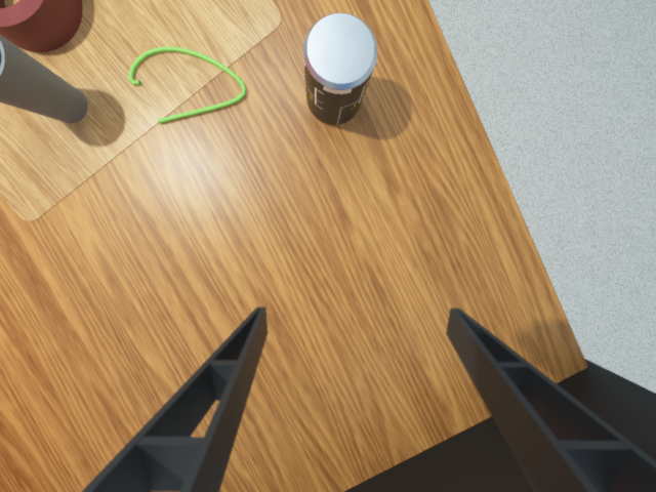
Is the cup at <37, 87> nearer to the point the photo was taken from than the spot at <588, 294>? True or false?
True.
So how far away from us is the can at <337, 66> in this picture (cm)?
28.5 cm.
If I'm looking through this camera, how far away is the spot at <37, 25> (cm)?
33.7 cm.
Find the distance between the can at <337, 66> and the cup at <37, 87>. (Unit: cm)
31.7 cm.
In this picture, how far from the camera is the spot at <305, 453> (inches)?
16.8 in.
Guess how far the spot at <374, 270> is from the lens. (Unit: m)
0.412 m.
